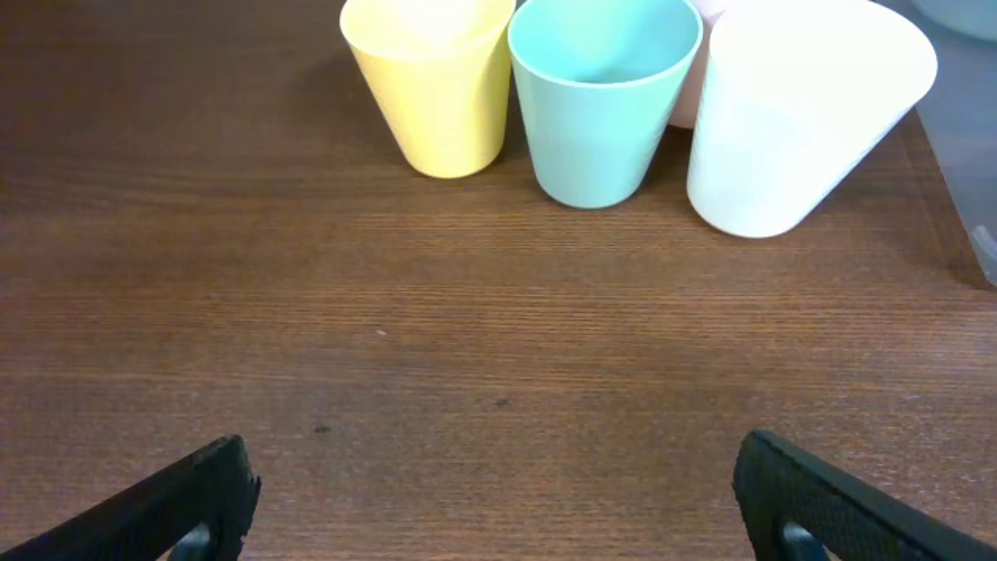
[INFO] the teal cup seen at column 603, row 52 lateral displacement from the jaws: Right: 50 millimeters
[INFO] remaining stroke from the jaw tips to the yellow cup seen at column 438, row 91: 164 millimeters
[INFO] left-right and up-down from the tool axis to the white cup seen at column 821, row 67: Right: 125 millimeters, up: 61 millimeters
